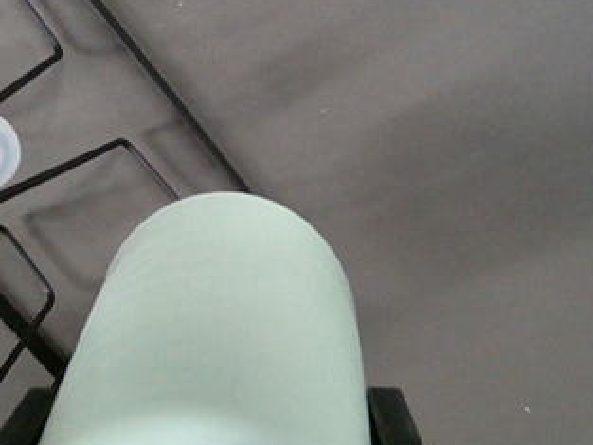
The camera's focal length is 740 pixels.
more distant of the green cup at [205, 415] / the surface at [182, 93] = surface at [182, 93]
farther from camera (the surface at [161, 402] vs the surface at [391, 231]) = surface at [391, 231]
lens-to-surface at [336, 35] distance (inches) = 12
